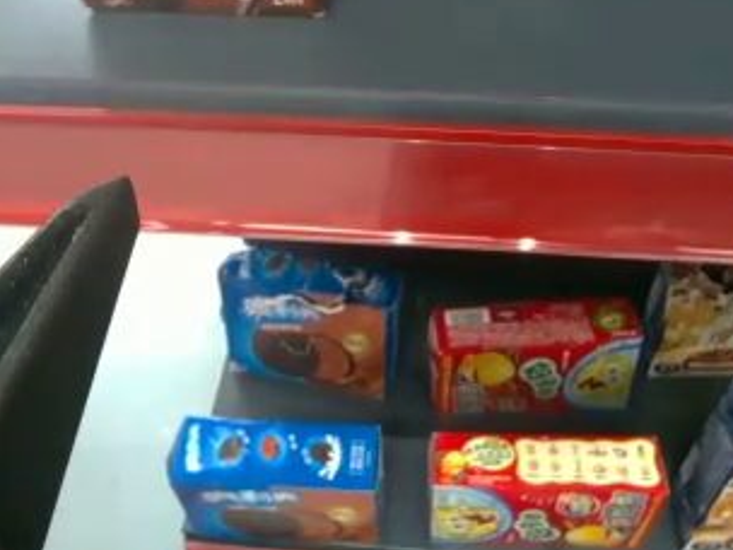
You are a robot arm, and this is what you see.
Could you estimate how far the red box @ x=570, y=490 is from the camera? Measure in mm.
About 491 mm from the camera.
